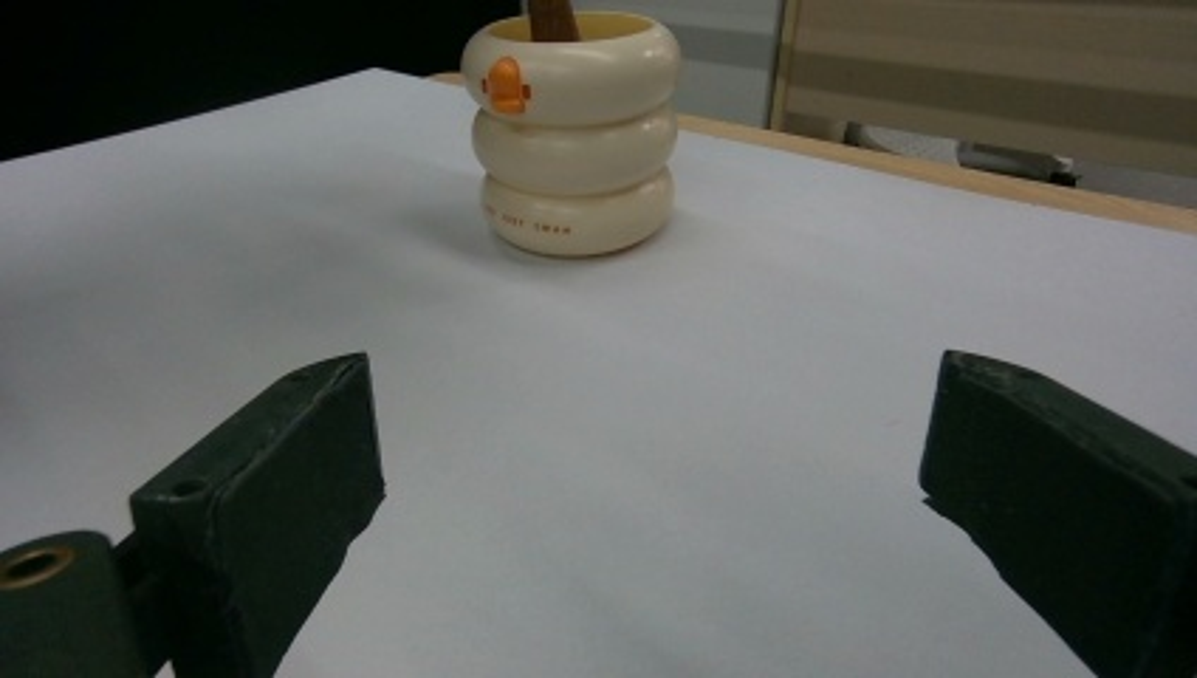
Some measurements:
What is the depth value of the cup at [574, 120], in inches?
10.4 in
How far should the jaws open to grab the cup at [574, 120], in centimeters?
9.7 cm
